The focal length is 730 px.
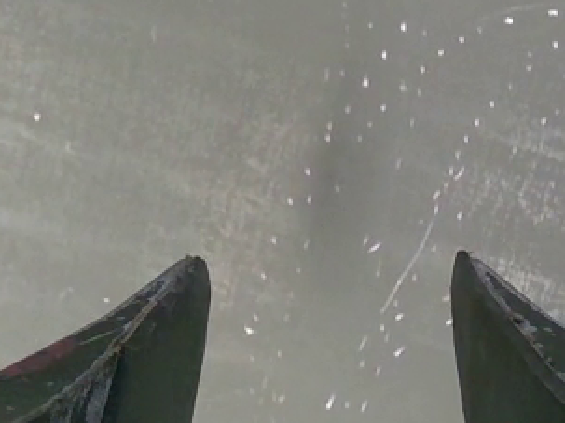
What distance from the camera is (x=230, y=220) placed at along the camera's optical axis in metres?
0.28

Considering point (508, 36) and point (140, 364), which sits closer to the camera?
point (140, 364)

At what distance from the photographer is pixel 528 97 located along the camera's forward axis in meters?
0.26

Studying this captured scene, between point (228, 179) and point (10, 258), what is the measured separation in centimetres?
8.9

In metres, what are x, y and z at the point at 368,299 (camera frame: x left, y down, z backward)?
(-0.032, 0.033, -0.274)

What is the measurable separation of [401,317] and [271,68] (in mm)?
104

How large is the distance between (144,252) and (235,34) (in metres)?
0.09

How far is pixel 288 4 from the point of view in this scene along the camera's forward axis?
259mm

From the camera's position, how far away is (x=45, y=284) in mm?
287

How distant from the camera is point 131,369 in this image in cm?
9.6

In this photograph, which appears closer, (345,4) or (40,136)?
(345,4)

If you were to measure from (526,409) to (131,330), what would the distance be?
2.14 inches

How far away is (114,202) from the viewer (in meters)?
0.28

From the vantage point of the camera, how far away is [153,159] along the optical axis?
274 mm

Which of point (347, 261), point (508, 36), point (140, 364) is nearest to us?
point (140, 364)

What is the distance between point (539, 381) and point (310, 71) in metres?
0.19

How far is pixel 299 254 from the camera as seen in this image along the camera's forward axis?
0.899 feet

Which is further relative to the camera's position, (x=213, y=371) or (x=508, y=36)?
(x=213, y=371)

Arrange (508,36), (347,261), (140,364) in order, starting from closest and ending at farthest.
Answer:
1. (140,364)
2. (508,36)
3. (347,261)

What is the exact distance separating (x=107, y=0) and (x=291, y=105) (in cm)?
7.7

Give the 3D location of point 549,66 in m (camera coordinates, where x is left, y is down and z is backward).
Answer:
(-0.096, -0.052, -0.252)

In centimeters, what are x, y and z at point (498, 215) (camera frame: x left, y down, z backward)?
(-7.9, 0.1, -26.3)

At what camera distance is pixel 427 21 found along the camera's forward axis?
25.5 cm
